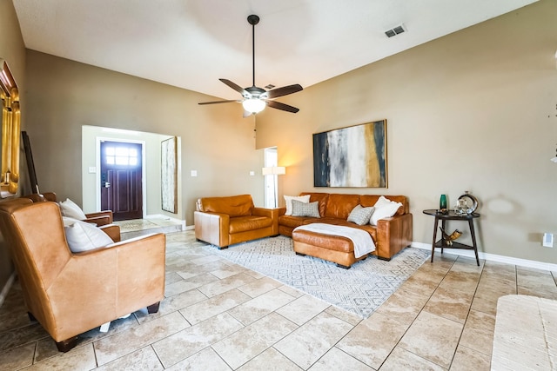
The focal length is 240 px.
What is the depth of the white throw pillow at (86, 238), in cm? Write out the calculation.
Endpoints: (66, 239), (112, 239)
Physical size ≈ 31.5 cm
Apparent size = 112 − 66 = 46 px
Distance from the camera = focal length × physical size ÷ apparent size = 240 × 31.5 ÷ 46 = 164.3 cm
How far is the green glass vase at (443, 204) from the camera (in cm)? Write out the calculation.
Endpoints: (443, 194), (443, 213)
Physical size ≈ 25.9 cm
Apparent size = 213 − 194 = 19 px
Distance from the camera = focal length × physical size ÷ apparent size = 240 × 25.9 ÷ 19 = 327.2 cm
